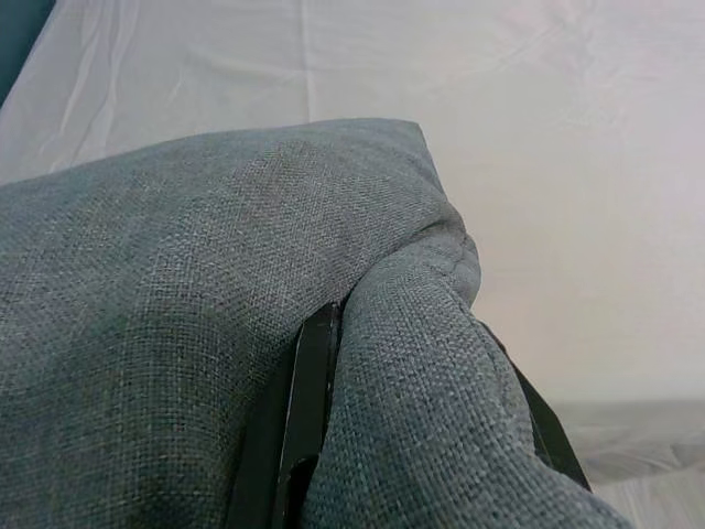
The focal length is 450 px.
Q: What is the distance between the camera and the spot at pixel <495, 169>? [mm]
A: 358 millimeters
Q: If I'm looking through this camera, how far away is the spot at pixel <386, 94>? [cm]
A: 42.8 centimeters
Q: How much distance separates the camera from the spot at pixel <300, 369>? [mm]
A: 75 millimeters
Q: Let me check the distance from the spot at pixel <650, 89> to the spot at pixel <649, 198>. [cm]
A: 12.3 centimeters
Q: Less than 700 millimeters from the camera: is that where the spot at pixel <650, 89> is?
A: Yes
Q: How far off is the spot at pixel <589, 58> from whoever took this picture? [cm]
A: 41.0 centimeters
